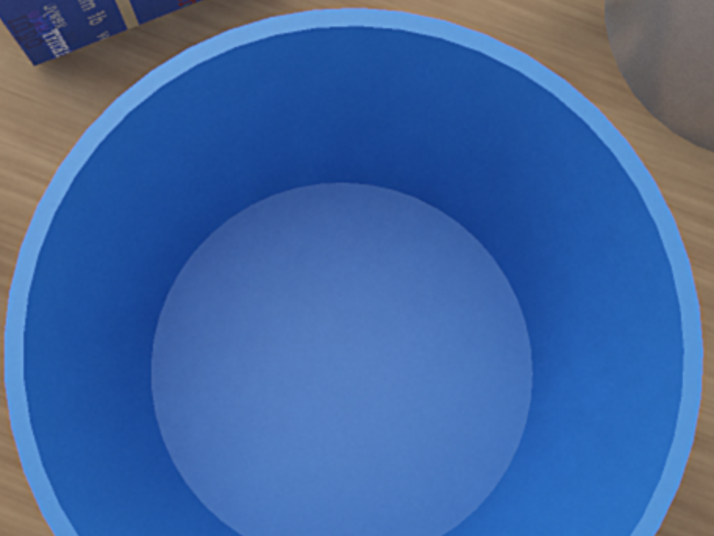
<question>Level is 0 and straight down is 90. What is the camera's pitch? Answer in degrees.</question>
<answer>81°</answer>
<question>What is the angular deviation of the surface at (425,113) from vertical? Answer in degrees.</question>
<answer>11°</answer>
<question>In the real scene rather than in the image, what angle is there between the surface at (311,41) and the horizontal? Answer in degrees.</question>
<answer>83°</answer>
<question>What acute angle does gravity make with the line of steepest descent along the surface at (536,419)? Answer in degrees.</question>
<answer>14°</answer>
